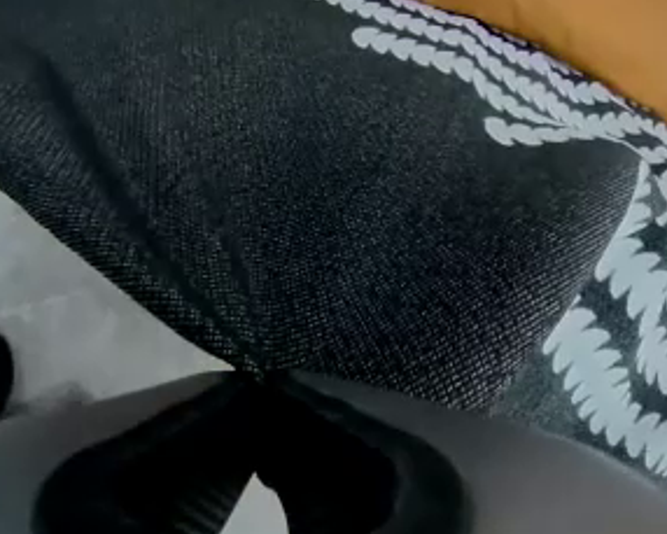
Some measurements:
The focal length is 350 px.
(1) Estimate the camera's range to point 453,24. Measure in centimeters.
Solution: Approximately 32.1 cm.
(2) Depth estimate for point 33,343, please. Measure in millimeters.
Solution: It's 426 mm away.
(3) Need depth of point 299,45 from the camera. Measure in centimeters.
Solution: Estimated at 24.7 cm.
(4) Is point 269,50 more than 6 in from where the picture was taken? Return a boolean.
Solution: true
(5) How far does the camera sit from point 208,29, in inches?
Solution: That's 9.4 in.
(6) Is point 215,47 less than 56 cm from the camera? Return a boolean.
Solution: true
